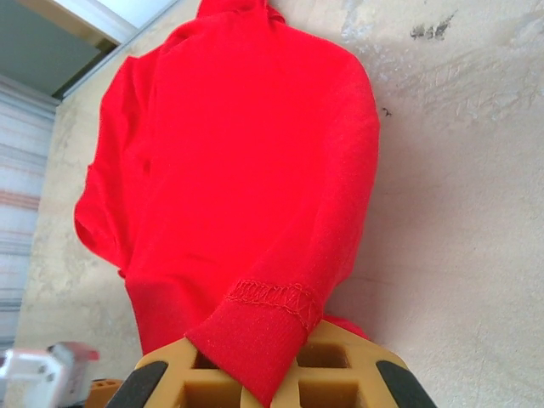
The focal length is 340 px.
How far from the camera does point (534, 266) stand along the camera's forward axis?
202 millimetres

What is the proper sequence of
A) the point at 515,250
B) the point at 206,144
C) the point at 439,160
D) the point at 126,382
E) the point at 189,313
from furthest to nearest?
the point at 206,144, the point at 189,313, the point at 439,160, the point at 515,250, the point at 126,382

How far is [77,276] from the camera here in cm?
54.3

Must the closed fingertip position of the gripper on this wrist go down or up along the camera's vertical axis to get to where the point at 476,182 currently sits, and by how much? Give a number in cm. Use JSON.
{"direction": "up", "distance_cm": 4.8}

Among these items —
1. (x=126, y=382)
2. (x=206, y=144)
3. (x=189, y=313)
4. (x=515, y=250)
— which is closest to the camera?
(x=126, y=382)

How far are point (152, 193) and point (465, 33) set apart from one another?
1.141 ft

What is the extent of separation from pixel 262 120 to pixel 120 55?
46.7 centimetres

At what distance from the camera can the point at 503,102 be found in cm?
23.2

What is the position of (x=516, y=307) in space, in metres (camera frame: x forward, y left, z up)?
(0.203, -0.151, -0.064)

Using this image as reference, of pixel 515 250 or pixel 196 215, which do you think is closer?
pixel 515 250

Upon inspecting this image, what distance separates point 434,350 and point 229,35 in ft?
1.217

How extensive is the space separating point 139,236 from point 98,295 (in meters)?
0.172

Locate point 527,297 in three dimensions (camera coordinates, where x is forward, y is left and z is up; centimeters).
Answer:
(20.1, -15.6, -5.8)

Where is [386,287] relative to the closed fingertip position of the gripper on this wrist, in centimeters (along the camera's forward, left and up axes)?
(15.8, -8.7, -3.1)

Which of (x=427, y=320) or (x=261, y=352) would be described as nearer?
(x=261, y=352)

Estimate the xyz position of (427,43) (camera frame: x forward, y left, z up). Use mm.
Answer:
(275, -131, 131)

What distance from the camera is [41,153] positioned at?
0.803 meters

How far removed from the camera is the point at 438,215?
241 millimetres

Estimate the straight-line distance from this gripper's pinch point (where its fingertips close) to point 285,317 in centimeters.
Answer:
3.0

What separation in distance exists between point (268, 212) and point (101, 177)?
0.995 feet

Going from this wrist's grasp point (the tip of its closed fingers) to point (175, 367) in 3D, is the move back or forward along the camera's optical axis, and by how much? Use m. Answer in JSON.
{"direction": "back", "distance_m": 0.032}

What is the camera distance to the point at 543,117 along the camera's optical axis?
0.216 m

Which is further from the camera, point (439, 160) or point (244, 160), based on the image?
point (244, 160)

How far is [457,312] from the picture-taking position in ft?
0.724

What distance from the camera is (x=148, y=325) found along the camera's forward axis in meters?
0.355

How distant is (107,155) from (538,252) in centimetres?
51.0

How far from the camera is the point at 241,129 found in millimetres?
347
